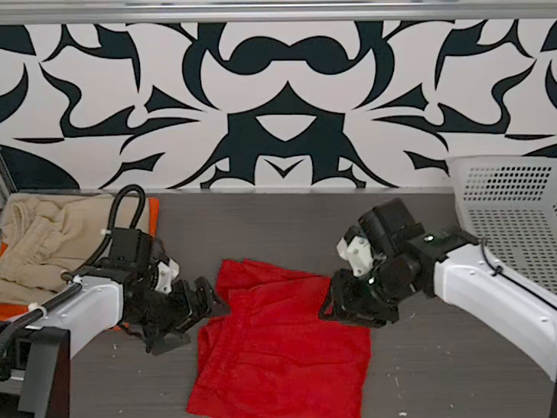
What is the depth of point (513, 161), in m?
1.183
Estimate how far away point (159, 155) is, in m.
1.219
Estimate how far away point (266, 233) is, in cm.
118.5
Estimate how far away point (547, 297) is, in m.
0.564
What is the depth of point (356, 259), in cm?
85.9
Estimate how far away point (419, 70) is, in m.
1.081
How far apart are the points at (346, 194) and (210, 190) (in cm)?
30.3
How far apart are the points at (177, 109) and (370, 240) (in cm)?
53.8
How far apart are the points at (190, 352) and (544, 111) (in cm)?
83.2
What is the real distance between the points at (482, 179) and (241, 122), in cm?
50.4
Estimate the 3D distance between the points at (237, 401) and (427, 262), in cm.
40.6
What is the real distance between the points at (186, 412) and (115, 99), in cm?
60.7
